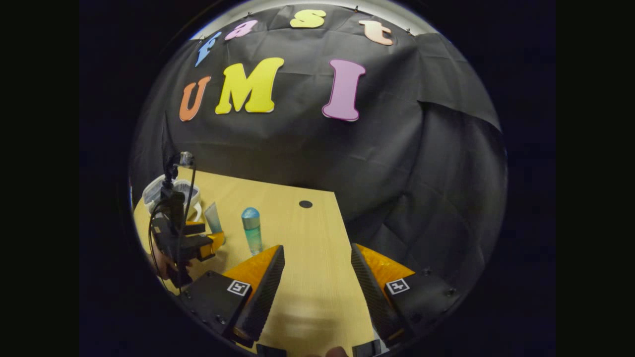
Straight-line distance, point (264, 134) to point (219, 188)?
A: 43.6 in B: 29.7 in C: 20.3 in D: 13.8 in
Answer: D
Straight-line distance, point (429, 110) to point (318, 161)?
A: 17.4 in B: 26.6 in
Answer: B
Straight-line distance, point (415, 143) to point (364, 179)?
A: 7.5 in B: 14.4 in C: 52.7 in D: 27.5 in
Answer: B
